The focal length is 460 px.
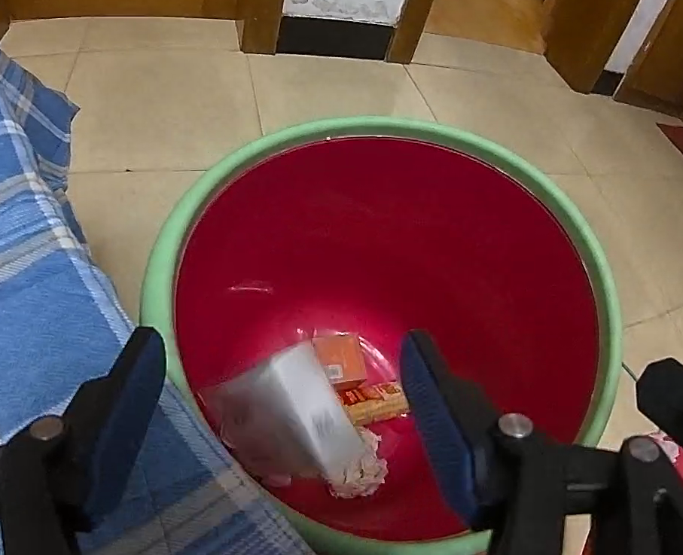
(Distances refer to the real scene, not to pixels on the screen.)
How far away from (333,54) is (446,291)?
1.12 meters

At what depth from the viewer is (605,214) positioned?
3.894 ft

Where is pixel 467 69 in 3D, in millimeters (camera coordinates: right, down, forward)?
(453, -701, 1447)

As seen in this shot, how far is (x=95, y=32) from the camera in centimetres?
108.5

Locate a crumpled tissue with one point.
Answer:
(358, 477)

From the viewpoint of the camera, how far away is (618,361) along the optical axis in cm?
21.0

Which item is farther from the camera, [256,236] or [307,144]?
[256,236]

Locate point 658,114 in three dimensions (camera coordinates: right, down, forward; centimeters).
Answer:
(158.8, -72.1, 177.7)

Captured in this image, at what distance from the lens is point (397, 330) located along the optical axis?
421 mm

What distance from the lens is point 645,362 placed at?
0.92 metres

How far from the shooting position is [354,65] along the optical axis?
1271 millimetres

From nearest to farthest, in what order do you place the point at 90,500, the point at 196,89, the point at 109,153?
the point at 90,500 < the point at 109,153 < the point at 196,89

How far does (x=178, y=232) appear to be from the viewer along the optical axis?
19.4cm

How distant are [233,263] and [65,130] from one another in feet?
0.76

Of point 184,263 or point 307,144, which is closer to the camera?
point 184,263

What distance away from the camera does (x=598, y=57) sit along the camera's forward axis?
1.49m

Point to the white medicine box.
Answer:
[312, 416]

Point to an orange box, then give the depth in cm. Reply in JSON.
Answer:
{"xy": [340, 358], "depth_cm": 39.5}

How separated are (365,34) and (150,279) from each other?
1.27m

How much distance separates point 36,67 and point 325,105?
81.2 centimetres
